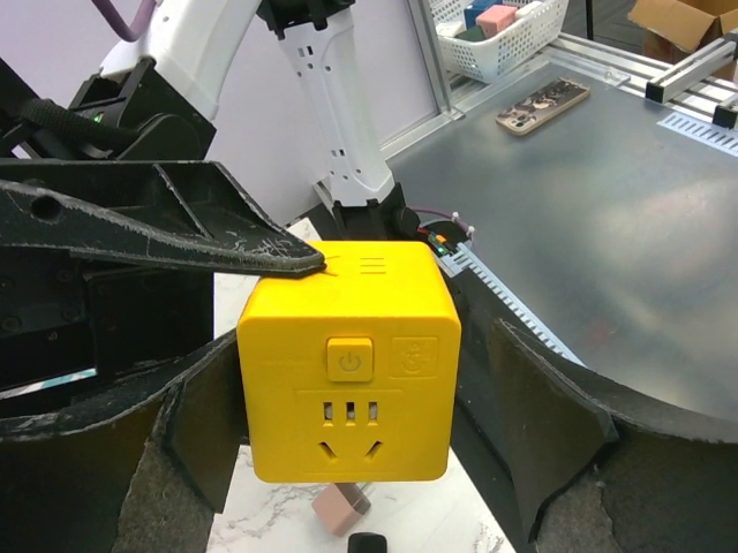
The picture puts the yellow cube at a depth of 115 millimetres.
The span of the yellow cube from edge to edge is 57 millimetres.
